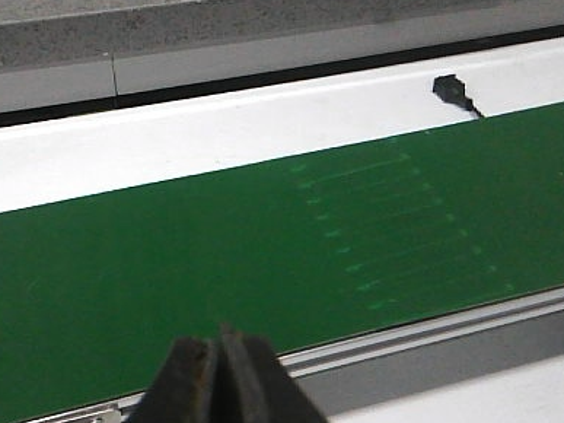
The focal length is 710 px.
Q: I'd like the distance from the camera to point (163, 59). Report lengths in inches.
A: 24 in.
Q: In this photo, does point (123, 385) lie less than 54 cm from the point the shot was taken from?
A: Yes.
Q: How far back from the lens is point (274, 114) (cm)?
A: 63 cm.
